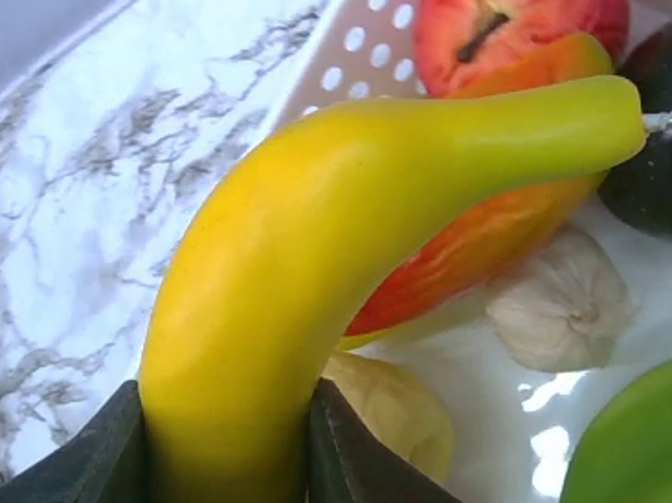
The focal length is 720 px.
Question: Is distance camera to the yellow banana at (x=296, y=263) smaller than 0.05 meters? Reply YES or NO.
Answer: NO

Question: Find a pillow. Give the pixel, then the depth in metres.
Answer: can't see any pillow

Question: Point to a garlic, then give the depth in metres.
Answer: (x=562, y=300), 0.23 meters

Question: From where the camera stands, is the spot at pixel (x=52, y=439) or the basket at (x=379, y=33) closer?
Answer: the basket at (x=379, y=33)

